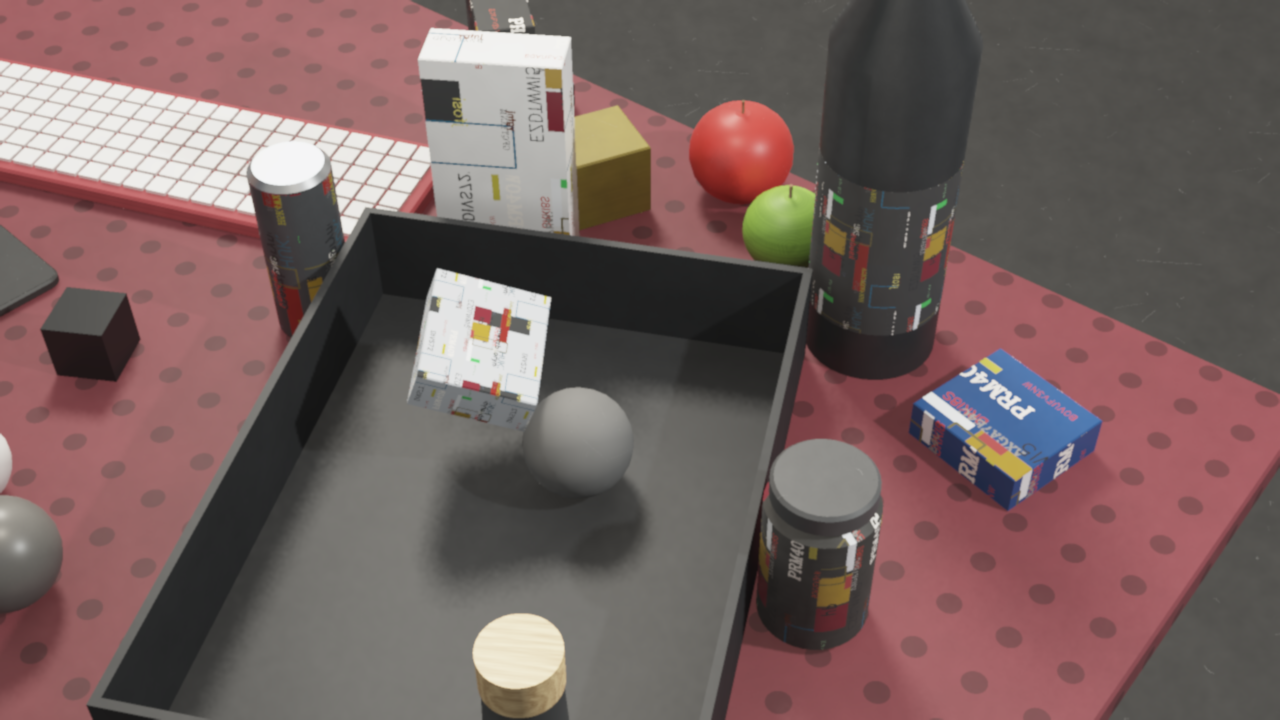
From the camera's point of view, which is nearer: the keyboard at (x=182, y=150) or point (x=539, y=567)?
point (x=539, y=567)

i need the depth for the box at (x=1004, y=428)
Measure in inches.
38.3

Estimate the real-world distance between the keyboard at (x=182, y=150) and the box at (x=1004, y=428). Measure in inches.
25.4

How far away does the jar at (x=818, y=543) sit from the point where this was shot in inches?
32.4

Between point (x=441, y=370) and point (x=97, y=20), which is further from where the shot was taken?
point (x=97, y=20)

